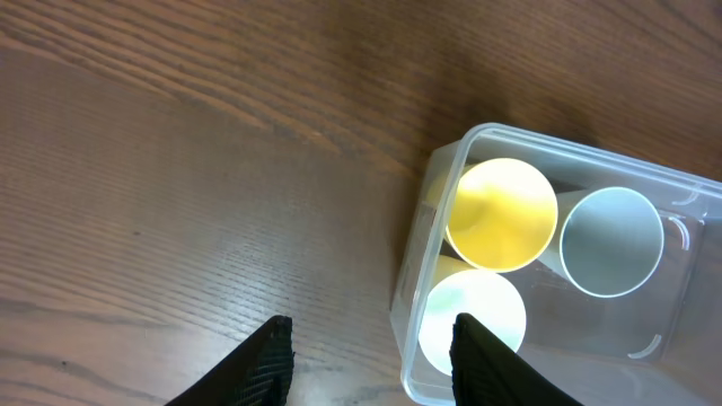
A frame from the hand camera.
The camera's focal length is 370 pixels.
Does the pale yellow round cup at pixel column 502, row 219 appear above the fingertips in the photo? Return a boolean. True.
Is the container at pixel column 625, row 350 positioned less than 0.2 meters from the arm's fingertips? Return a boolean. False
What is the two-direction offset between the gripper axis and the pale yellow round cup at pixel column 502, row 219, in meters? Right by 0.110 meters, down by 0.067 meters.
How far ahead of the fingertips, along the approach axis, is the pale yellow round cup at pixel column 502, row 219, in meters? Around 0.186 meters.
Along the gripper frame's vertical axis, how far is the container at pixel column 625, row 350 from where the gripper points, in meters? Down by 0.223 meters.
